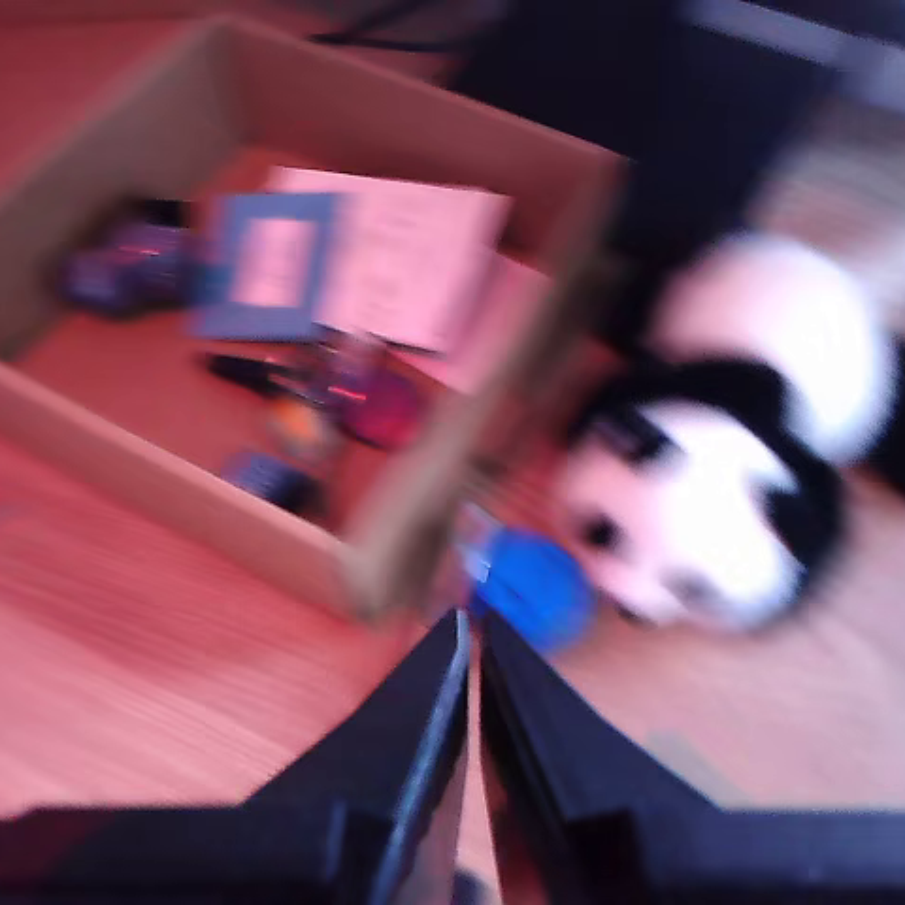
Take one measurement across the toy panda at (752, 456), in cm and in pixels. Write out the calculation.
Real span ≈ 14.4 cm
Edge pixels: (627, 614), (869, 310)
Span in pixels = sqrt((869 - 627)^2 + (614 - 310)^2) = 389 px
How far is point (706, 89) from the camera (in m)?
0.464
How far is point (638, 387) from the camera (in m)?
0.306
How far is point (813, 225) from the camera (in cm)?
42.1
